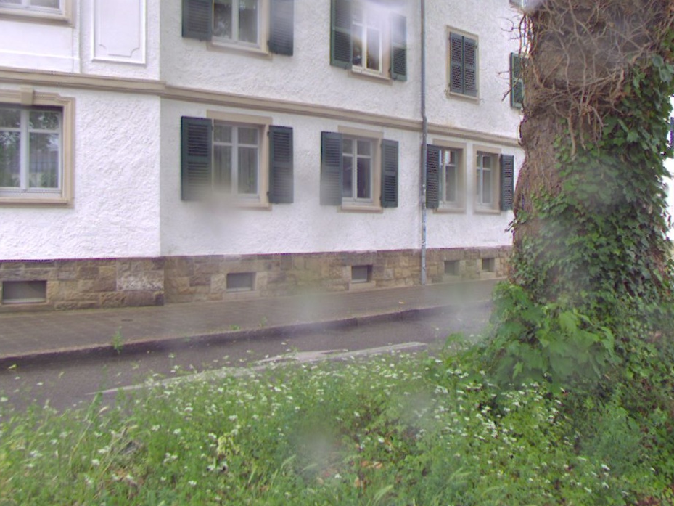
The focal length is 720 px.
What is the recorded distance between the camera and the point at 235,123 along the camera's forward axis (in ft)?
46.2

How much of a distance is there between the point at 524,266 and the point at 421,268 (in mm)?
12836

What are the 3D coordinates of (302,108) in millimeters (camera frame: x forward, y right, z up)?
(14862, -716, 2901)

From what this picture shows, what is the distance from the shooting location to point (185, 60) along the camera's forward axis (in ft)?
43.1

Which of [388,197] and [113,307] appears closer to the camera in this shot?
[113,307]

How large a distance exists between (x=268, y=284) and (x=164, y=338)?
489 cm

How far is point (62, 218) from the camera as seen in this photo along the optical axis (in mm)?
11892

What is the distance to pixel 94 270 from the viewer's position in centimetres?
1206

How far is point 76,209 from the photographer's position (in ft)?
39.3

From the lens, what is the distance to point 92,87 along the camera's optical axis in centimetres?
1198

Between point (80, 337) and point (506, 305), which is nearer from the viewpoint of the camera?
point (506, 305)

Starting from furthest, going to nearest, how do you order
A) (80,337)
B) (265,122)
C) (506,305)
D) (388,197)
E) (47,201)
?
(388,197), (265,122), (47,201), (80,337), (506,305)

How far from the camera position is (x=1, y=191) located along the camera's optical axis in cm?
1159

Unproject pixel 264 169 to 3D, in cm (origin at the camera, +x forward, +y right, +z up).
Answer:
(1442, -147, 163)

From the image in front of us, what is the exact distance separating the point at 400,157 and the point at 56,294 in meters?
8.75

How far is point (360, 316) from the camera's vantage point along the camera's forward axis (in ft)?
39.9

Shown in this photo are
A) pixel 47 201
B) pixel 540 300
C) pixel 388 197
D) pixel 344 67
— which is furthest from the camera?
pixel 388 197

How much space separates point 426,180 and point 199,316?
8.15 meters

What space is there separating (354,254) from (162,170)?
4960 mm

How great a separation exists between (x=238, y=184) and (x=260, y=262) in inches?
61.2

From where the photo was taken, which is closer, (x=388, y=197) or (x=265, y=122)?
(x=265, y=122)

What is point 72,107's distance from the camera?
11.9 meters

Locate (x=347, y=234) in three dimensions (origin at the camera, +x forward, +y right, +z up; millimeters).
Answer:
(15975, 200, 410)
